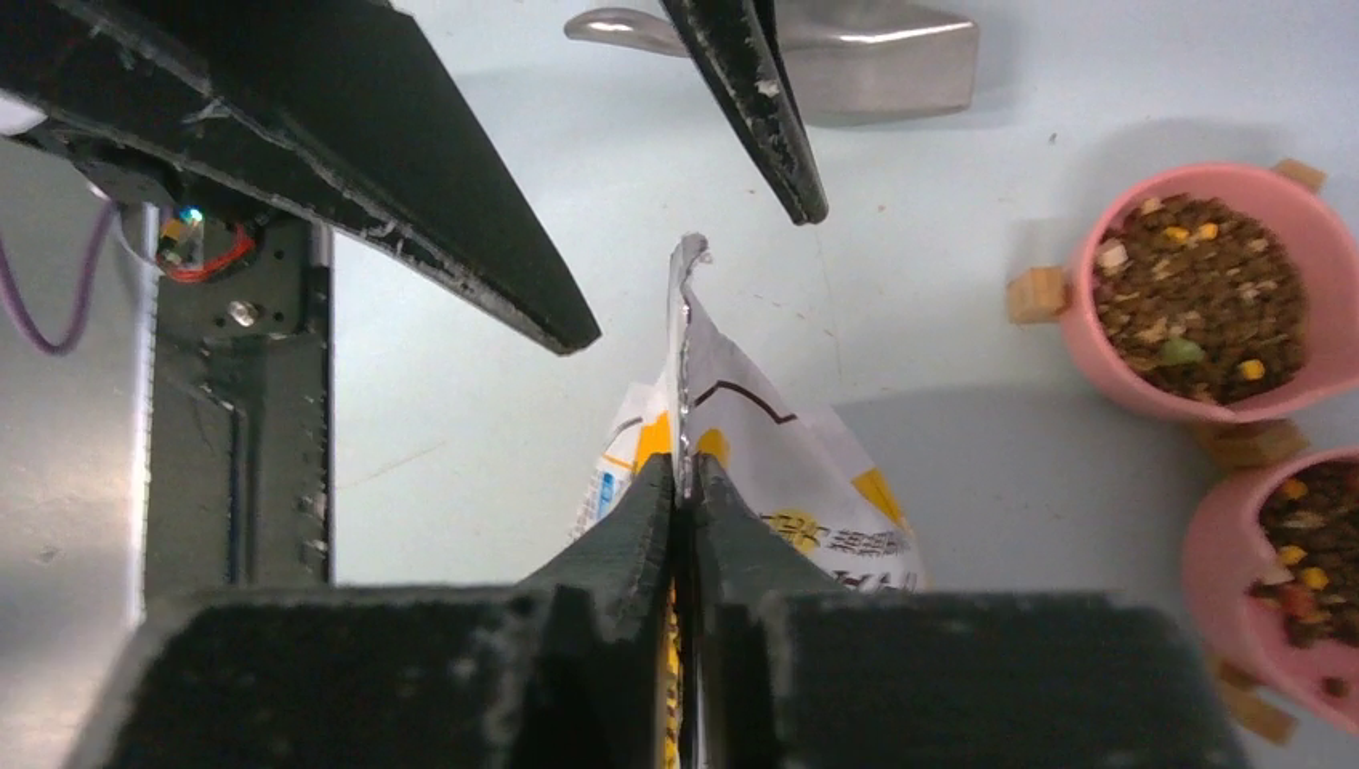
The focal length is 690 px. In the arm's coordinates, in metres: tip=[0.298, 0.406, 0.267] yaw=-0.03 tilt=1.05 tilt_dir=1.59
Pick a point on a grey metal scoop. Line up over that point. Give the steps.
Grey metal scoop: pixel (880, 55)
Spot straight below the gripper: (718, 486)
Offset right in the image: about 0.095 m
Offset up in the image: about 0.247 m
Image right, in the arm's axes = (cos(yaw), sin(yaw)) = (cos(-0.03), sin(-0.03)) = (1.000, -0.030)
Image up, in the arm's axes = (-sin(yaw), cos(yaw)) = (0.030, 1.000)
Move = offset right * image right + offset up * image up = 0.095 * (1.000, -0.030) + 0.247 * (0.030, 1.000) = (0.102, 0.244) m
Target = tip + move = (0.298, 0.406) + (0.102, 0.244) = (0.400, 0.650) m
Distance to move = sqrt(0.102^2 + 0.244^2) = 0.264 m
Lined up to begin with (within 0.02 m)? 0.264 >= 0.02, so no
